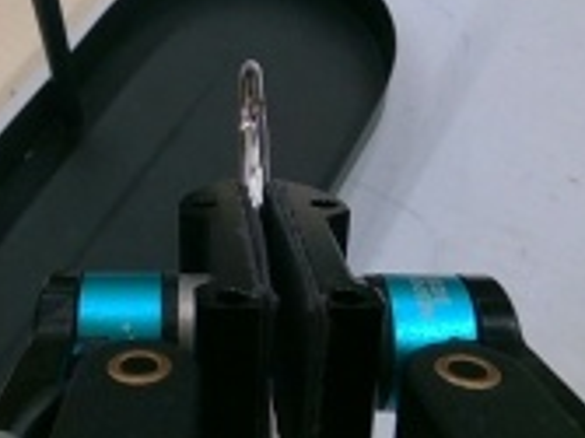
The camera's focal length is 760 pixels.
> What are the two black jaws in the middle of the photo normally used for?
They are used to grip and hold objects.
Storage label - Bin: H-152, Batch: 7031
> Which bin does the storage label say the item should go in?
Bin H-152
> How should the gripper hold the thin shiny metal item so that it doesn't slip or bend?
Firmly but gently
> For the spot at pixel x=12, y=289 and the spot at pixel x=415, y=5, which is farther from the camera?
spot at pixel x=415, y=5
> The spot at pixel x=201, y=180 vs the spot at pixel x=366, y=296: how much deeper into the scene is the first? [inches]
11.9
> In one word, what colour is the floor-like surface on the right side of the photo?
Grey
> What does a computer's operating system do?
It manages the computer's hardware and lets other programs run.
